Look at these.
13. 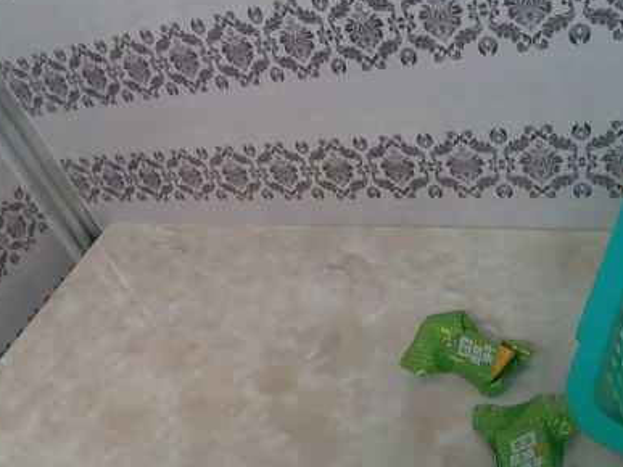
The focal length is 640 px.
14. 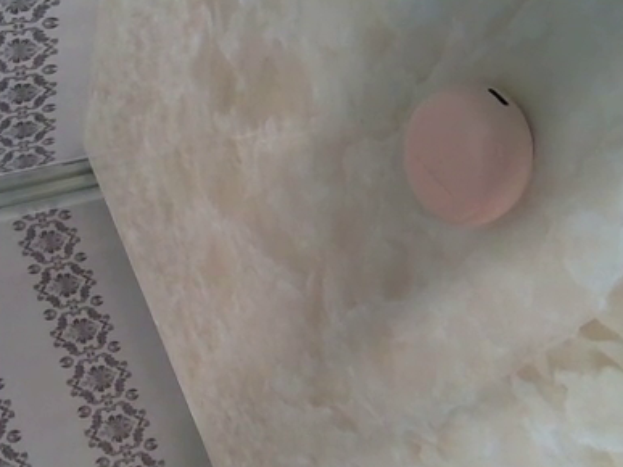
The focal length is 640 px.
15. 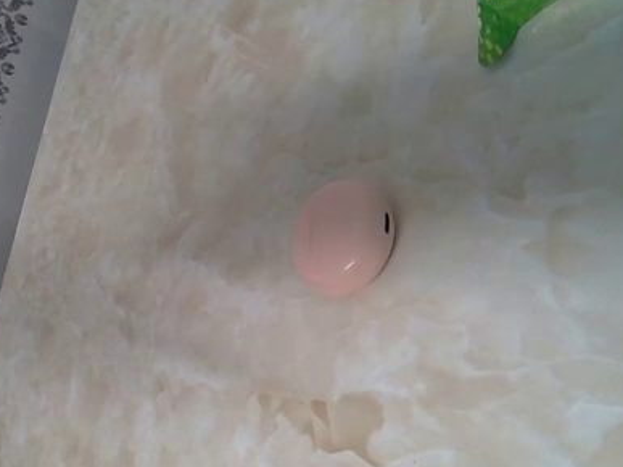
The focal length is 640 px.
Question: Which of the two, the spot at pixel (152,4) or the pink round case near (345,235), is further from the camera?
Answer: The spot at pixel (152,4).

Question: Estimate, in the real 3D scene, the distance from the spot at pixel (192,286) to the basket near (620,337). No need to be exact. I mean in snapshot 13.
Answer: 0.43 m.

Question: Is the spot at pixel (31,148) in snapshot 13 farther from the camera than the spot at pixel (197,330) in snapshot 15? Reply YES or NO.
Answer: YES.

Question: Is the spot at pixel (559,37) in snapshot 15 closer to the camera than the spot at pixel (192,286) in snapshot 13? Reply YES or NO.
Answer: YES.

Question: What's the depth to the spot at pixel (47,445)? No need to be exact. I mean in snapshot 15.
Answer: 0.45 m.

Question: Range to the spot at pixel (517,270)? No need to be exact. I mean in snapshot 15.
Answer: 0.22 m.

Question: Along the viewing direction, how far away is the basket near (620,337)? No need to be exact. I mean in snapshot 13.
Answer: 0.37 m.

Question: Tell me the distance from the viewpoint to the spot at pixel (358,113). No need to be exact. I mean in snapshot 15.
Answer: 0.31 m.

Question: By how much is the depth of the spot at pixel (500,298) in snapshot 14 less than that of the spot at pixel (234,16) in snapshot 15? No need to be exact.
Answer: 0.17 m.

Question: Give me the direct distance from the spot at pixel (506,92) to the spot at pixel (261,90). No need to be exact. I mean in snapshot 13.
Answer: 0.21 m.

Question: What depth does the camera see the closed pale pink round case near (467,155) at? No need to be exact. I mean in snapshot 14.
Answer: 0.22 m.

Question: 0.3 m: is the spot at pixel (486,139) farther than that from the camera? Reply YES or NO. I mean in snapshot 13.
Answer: YES.

